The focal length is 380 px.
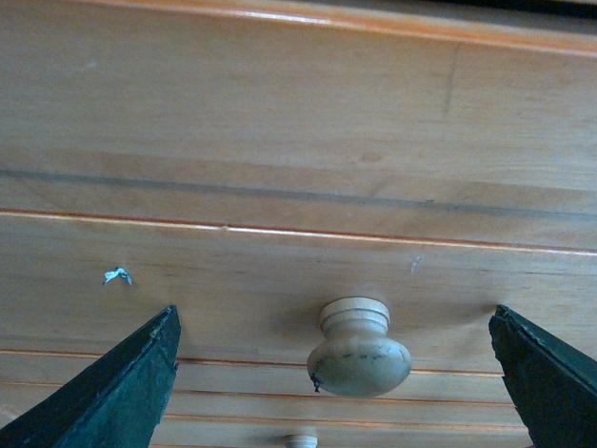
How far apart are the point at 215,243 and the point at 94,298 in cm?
4.2

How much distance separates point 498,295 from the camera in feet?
0.32

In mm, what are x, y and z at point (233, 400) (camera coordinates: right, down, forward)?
(-28, 76, 161)

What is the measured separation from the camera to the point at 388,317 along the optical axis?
9.9 cm

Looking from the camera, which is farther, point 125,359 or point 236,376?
point 236,376

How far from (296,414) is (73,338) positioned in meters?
0.11

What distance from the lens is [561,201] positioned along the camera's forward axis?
0.07m

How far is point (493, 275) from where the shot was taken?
9.2cm

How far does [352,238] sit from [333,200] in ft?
0.04

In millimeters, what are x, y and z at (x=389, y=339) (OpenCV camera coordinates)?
(21, 27, 88)

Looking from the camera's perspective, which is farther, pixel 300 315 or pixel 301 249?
pixel 300 315

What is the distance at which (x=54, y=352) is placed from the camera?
0.12 meters

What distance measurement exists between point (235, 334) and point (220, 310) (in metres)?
0.01

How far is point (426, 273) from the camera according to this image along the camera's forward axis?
0.296 ft

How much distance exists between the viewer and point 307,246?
8.3cm

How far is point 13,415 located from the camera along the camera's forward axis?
177 millimetres

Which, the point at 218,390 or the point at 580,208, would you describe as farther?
the point at 218,390

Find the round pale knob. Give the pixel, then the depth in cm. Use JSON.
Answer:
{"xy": [359, 351], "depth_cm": 8.4}
